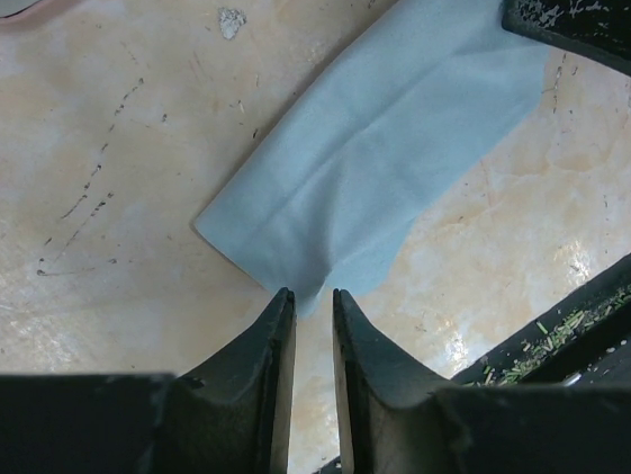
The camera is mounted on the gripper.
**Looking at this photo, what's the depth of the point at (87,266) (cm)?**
13.8 centimeters

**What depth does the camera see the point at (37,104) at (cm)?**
12.5 centimeters

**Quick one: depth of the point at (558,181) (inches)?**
7.4 inches

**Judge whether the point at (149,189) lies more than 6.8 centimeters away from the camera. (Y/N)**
Y

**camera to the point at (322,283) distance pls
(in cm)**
15.7 centimeters

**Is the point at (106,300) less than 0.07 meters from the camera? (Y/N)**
N

